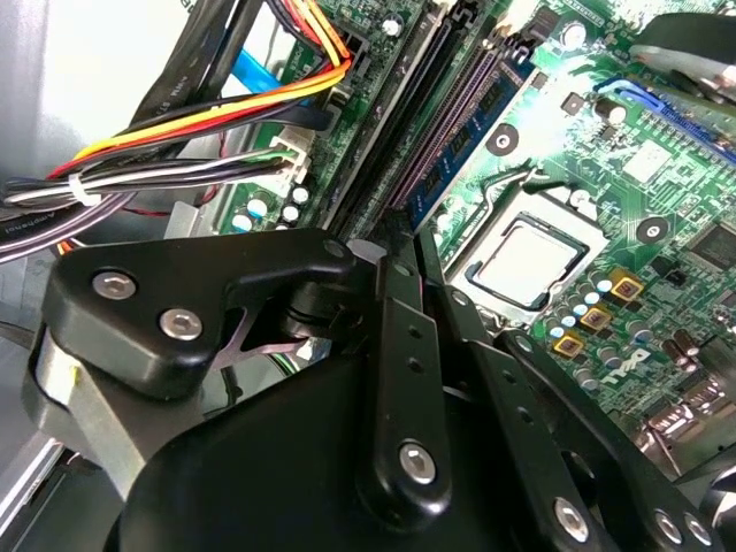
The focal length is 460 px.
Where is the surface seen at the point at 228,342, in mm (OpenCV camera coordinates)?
(-31, 15, 101)

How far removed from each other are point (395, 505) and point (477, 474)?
2.3cm

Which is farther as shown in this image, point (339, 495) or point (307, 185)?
point (307, 185)

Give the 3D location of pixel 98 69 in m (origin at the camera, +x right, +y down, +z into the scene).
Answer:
(-0.106, -0.080, 0.179)

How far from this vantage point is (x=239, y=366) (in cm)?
25.0

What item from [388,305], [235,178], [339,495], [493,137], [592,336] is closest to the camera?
[339,495]

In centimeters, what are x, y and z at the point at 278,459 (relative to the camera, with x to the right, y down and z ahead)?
(-1.3, 2.7, 6.5)

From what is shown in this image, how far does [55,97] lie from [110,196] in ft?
0.292

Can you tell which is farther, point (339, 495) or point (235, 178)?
point (235, 178)

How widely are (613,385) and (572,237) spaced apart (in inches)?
3.80

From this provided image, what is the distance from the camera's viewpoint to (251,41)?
16.2 cm

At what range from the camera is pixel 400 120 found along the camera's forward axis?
158mm

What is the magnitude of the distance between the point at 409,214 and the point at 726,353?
0.529ft

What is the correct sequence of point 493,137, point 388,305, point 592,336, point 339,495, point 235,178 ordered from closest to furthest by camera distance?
point 339,495 → point 388,305 → point 235,178 → point 493,137 → point 592,336

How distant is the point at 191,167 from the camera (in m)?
0.127

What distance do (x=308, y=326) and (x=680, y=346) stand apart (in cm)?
18.7

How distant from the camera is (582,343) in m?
0.207

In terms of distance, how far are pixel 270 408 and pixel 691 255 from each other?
0.629ft

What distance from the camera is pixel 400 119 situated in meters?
0.157

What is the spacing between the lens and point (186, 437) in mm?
63

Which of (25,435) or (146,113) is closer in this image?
(146,113)

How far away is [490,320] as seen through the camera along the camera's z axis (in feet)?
0.676

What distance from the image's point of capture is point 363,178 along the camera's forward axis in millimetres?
170
